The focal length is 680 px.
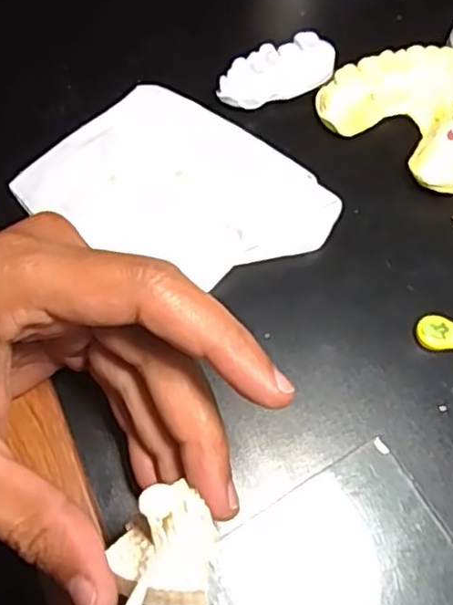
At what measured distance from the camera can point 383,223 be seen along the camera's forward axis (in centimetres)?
29.1

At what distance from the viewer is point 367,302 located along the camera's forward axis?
0.277 m

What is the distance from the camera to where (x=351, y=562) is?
0.236 metres

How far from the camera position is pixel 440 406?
0.858ft

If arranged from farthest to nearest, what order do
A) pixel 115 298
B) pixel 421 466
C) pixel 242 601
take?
1. pixel 421 466
2. pixel 242 601
3. pixel 115 298

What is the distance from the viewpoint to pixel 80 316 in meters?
0.182

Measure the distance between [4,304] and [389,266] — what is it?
0.163 meters

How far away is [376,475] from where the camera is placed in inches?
9.77

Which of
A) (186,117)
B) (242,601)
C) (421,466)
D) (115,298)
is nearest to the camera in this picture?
(115,298)

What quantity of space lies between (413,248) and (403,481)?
9.4cm

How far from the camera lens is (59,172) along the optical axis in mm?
283

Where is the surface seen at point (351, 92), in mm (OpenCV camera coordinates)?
(55, -93, 295)

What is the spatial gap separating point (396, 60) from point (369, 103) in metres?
0.024

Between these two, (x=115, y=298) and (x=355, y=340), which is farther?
(x=355, y=340)

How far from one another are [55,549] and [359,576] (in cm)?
10.2

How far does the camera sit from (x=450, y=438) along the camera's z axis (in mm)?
257

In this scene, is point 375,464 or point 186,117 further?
point 186,117

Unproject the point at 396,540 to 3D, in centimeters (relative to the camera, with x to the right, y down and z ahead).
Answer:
(5.5, 7.7, 24.0)

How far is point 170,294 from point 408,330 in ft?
0.421

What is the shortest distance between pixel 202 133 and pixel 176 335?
14.4 centimetres

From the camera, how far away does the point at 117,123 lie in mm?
293

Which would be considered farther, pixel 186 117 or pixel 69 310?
pixel 186 117

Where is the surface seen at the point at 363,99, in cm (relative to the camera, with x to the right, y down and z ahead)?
(6.0, -9.0, 29.6)
